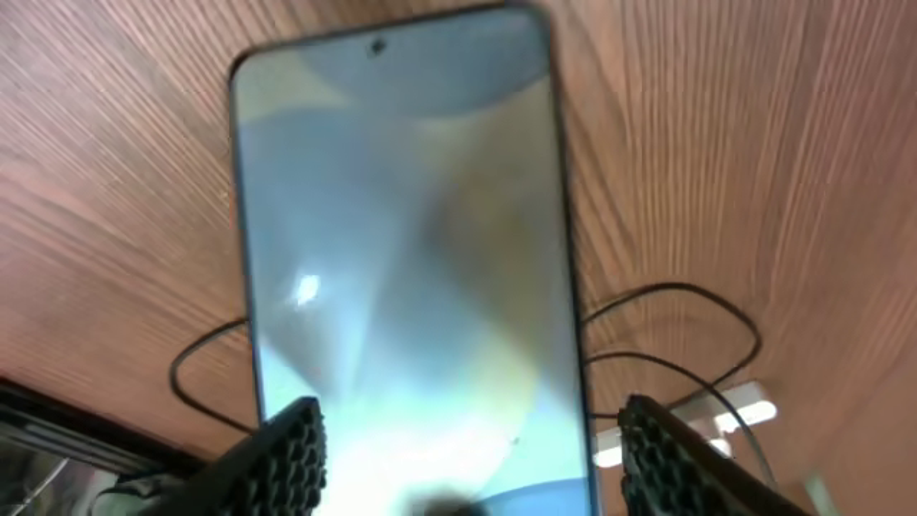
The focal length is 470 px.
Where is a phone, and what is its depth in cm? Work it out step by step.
Pixel: (403, 177)
Endpoints: (246, 289), (570, 257)
Size in the image = sqrt((570 - 246)^2 + (289 - 257)^2) = 326 px
True size: about 7.7 cm
Depth = focal length * true size / size in the image = 470 * 7.7 / 326 = 11.1 cm
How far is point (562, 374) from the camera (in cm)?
10.0
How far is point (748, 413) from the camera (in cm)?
48.9
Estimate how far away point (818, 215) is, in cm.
30.4
